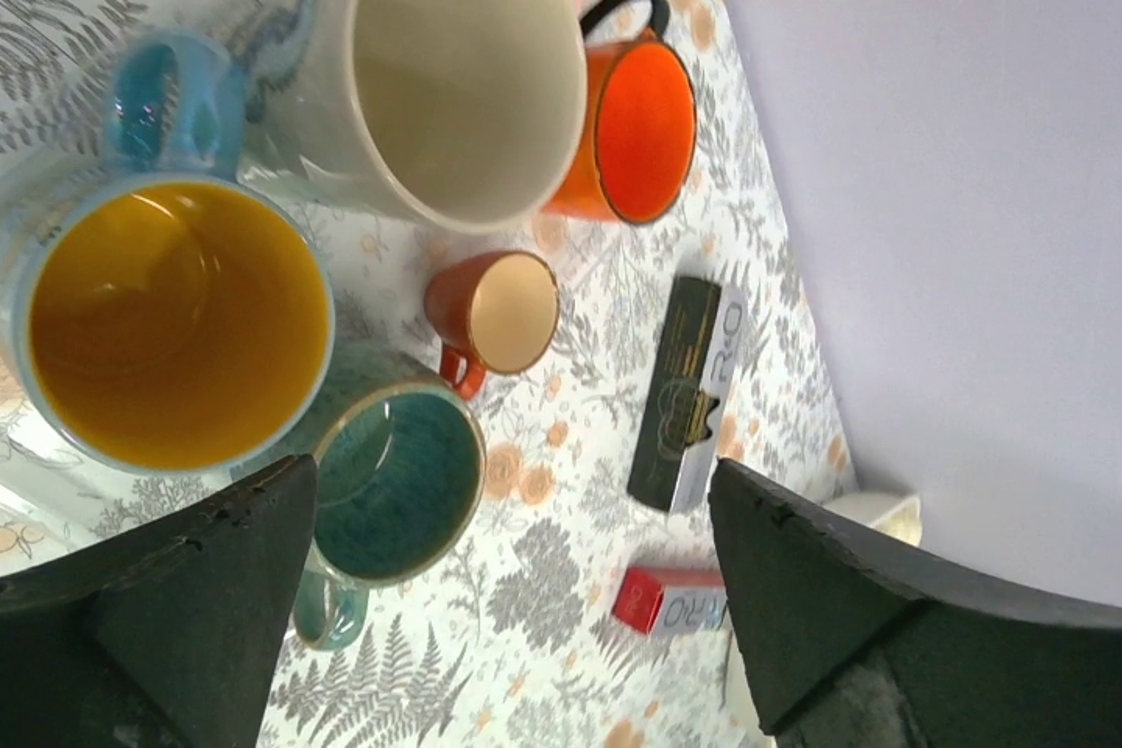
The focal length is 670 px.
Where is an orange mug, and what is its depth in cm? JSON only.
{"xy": [493, 296], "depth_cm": 33.5}
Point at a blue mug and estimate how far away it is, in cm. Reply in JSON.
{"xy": [388, 432], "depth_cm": 36.1}
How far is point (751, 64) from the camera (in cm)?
52.6
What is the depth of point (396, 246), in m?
0.355
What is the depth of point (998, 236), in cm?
52.1
